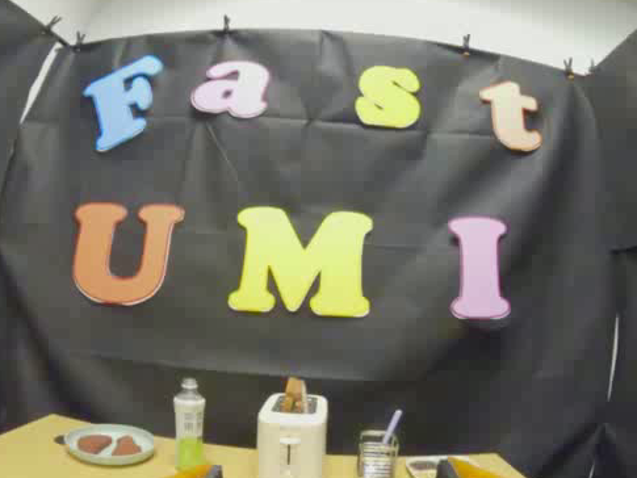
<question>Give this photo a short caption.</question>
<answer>A tabletop breakfast setup beneath bright letters on a black backdrop.</answer>
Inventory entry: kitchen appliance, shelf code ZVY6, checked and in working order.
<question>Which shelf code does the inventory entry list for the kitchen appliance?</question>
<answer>Shelf code ZVY6</answer>
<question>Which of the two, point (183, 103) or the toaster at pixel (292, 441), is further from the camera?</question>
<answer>Point (183, 103).</answer>
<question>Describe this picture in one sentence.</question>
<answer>Colourful cut-out letters hang on a black backdrop above a table with a plate, a bottle, a toaster with bread in it and a glass, with the gripper's tips showing at the bottom edge.</answer>
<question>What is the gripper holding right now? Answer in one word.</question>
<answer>Nothing</answer>
